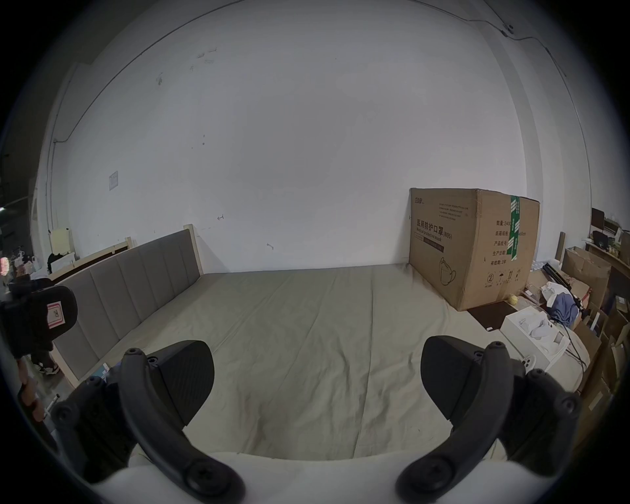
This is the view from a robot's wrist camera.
Operator: The spot at pixel [459, 142] — depth in millimeters? No need to be exact.
Robot: approx. 868 millimeters
Operator: The spot at pixel [187, 167] — depth in millimeters? No need to be exact.
Robot: approx. 1045 millimeters
Operator: The spot at pixel [293, 172] — depth in millimeters? No need to be exact.
Robot: approx. 1053 millimeters
Operator: The spot at pixel [337, 154] — depth in millimeters? No need to be exact.
Robot: approx. 1004 millimeters
Operator: The spot at pixel [202, 229] — depth in millimeters? No need to be exact.
Robot: approx. 1179 millimeters
Operator: The spot at pixel [390, 227] — depth in millimeters? No need to be exact.
Robot: approx. 1120 millimeters
Operator: How much distance separates the camera from the spot at pixel [246, 264] in millimeters? No need to be exact.
Robot: approx. 1239 millimeters
